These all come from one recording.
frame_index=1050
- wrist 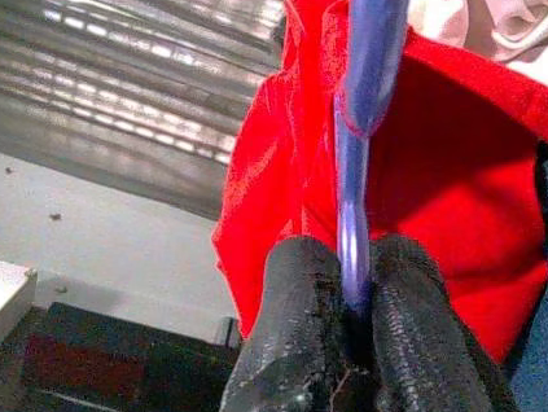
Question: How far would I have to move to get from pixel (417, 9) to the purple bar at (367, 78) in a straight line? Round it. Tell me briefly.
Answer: Just about 0.22 metres.

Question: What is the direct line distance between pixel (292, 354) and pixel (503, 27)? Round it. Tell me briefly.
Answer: approx 0.24 metres

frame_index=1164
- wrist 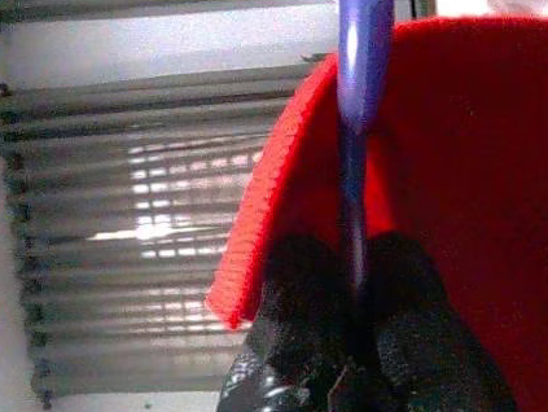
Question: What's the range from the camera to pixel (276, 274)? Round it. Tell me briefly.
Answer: About 0.07 metres.

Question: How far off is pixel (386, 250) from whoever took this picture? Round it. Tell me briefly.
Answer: Approximately 0.08 metres.

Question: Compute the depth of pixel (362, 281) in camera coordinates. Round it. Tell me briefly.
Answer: 0.07 metres or so.

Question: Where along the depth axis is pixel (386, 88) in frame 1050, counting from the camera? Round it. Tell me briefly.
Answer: About 0.06 metres from the camera.

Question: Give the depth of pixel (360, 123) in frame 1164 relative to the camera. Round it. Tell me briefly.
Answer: About 0.07 metres from the camera.

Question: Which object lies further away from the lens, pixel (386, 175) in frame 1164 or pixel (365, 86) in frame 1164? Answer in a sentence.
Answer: Pixel (386, 175) in frame 1164 is farther.

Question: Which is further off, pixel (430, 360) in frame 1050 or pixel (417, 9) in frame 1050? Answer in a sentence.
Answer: Pixel (417, 9) in frame 1050 lies farther out.

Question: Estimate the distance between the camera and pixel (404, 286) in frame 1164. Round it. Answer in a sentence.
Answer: The depth is 0.07 metres.

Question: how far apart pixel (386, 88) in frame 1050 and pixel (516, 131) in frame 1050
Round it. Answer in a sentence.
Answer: That's roughly 0.19 metres.

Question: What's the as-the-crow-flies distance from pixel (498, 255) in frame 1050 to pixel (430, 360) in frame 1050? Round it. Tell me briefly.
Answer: Around 0.19 metres.

